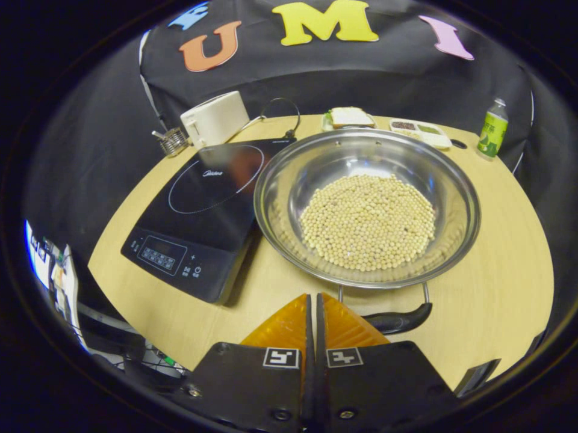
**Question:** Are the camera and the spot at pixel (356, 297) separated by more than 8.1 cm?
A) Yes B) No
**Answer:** A

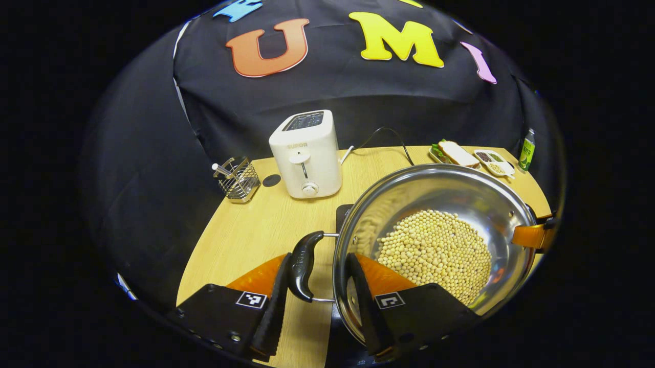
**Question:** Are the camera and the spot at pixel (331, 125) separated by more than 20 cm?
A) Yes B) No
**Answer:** A

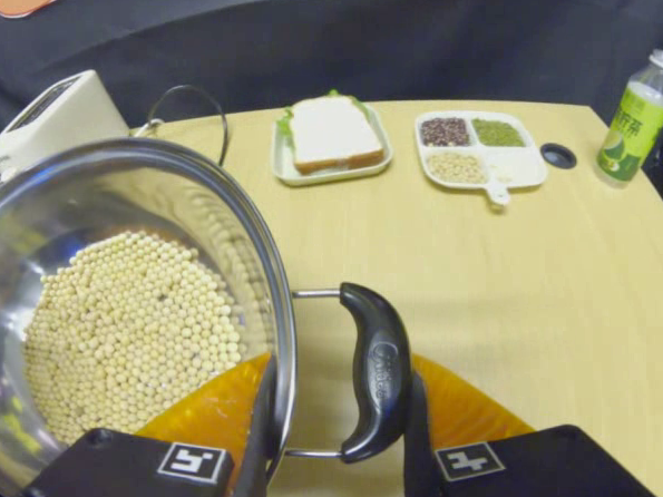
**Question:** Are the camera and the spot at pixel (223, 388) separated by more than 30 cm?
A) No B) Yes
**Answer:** A

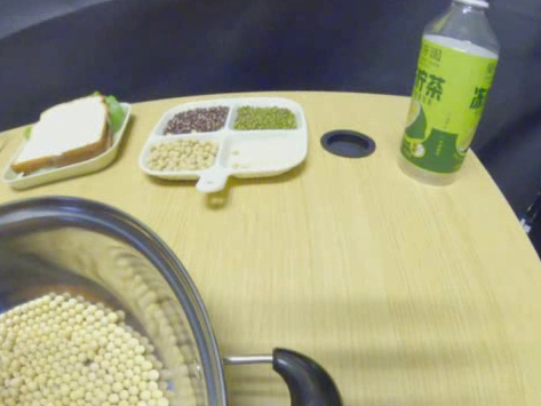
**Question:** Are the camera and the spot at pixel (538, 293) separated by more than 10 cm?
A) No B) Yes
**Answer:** B

